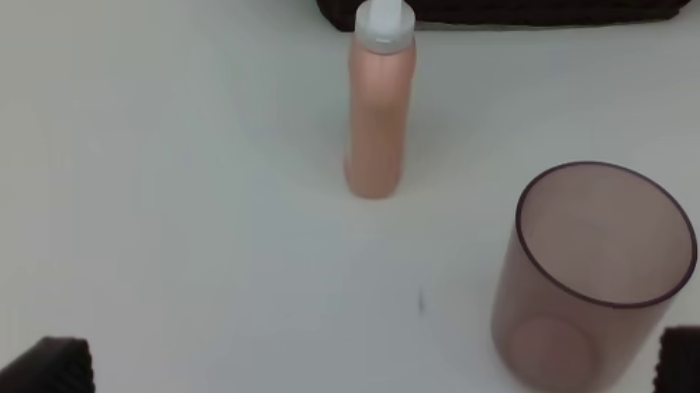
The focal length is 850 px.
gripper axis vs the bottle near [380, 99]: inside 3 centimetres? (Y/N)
N
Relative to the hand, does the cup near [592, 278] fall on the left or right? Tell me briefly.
right
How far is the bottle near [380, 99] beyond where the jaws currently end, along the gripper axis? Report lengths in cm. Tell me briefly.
28.8 centimetres more.
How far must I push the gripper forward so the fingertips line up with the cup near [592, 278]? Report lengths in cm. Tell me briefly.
About 24.3 centimetres along the axis.
